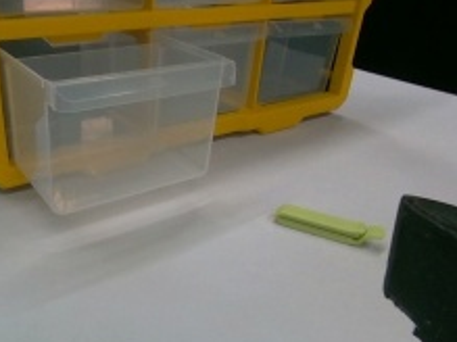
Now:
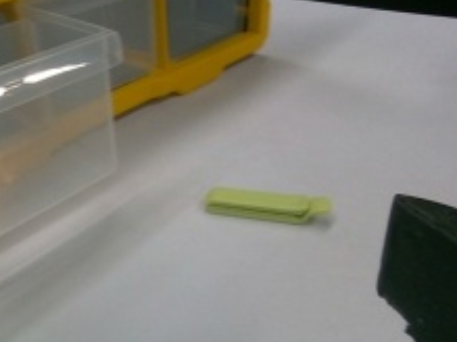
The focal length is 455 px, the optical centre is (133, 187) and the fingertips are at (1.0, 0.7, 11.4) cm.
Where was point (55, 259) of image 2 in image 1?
[139, 235]
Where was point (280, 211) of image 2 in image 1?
[340, 231]
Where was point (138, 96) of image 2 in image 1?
[225, 127]
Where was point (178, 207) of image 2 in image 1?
[250, 215]
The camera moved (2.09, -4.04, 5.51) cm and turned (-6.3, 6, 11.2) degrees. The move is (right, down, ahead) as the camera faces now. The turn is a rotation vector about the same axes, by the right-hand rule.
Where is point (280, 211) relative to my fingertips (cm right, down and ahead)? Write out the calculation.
In image 1: (340, 231)
Lens distortion: small
Without the rotation = (340, 231) rotated by (6.3, -6, -11.2) degrees = (285, 146)
Parallax in y = 146 - 211 = -65 px
Pixels from centre = 146 - 187 = -41 px
Depth = (focal length * move down - pixels from centre * move ahead) / parallax = (455 * (-4.04) - (-41) * 5.51) / (-65) = (-1838.2 - (-225.91)) / (-65) = -1612.29 / (-65) = 24.8 cm
Right of the camera = (x - centre x) * depth / focal length = (280 - 133) * 24.8 / 455 = 8.0 cm
Down from the camera = (y - centre y) * depth / focal length = (211 - 187) * 24.8 / 455 = 1.3 cm
Offset = (right, down, depth) - fingertips = (8.0, 1.3, 24.8) - (1.0, 0.7, 11.4) = (7.0, 0.6, 13.4) cm
Between the fingers? no
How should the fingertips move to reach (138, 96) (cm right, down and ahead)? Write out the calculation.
In image 1: (225, 127)
Lens distortion: small
Without the rotation = (225, 127) rotated by (6.3, -6, -11.2) degrees = (160, 64)
Parallax in y = 64 - 96 = -32 px
Pixels from centre = 64 - 187 = -123 px
Depth = (focal length * move down - pixels from centre * move ahead) / parallax = (455 * (-4.04) - (-123) * 5.51) / (-32) = (-1838.2 - (-677.73)) / (-32) = -1160.47 / (-32) = 36.3 cm
Right of the camera = (x - centre x) * depth / focal length = (138 - 133) * 36.3 / 455 = 0.4 cm
Down from the camera = (y - centre y) * depth / focal length = (96 - 187) * 36.3 / 455 = -7.3 cm
Offset = (right, down, depth) - fingertips = (0.4, -7.3, 36.3) - (1.0, 0.7, 11.4) = (-0.6, -8.0, 24.9) cm
Between the fingers? no
